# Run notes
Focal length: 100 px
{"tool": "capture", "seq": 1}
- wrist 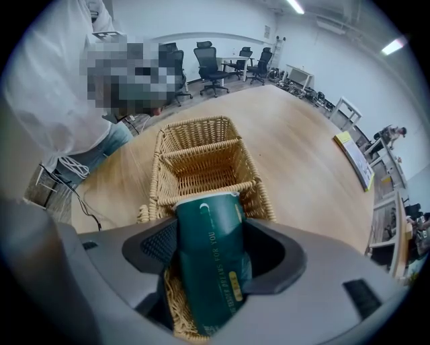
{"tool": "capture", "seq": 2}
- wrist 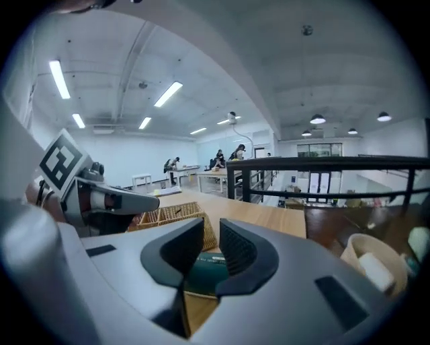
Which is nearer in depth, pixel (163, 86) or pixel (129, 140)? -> pixel (163, 86)
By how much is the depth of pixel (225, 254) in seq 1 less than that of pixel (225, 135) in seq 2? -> 5648 mm
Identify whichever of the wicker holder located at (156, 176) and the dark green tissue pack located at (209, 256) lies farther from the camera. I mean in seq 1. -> the wicker holder
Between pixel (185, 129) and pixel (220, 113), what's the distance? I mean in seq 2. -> approx. 2604 mm
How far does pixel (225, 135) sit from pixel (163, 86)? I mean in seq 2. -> approx. 3976 mm
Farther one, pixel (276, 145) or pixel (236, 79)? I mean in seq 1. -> pixel (236, 79)
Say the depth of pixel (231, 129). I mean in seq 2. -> approx. 5499 mm
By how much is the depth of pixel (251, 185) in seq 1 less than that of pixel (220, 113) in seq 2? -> 4980 mm
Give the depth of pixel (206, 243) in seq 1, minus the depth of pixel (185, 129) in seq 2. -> -6255 mm
